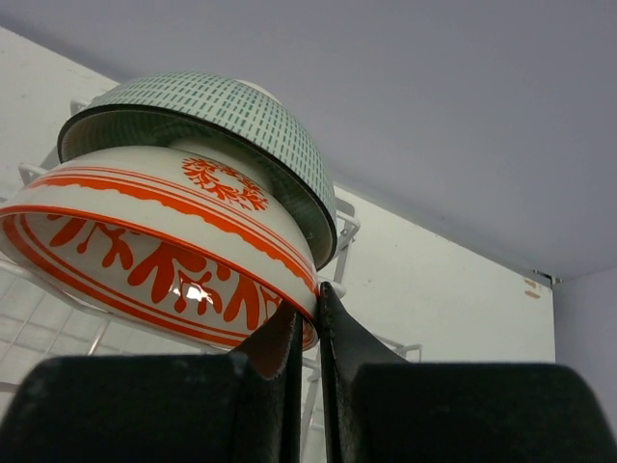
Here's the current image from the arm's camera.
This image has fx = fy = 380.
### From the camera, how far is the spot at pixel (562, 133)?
0.409 metres.

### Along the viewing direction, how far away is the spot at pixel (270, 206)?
0.126 metres.

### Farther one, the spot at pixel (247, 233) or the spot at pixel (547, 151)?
The spot at pixel (547, 151).

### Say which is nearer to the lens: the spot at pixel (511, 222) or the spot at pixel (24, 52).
The spot at pixel (24, 52).

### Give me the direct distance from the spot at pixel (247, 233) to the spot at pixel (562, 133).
0.431 metres.

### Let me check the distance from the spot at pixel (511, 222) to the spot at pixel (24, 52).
0.667 metres.

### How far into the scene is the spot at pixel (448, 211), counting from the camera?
0.566 metres.

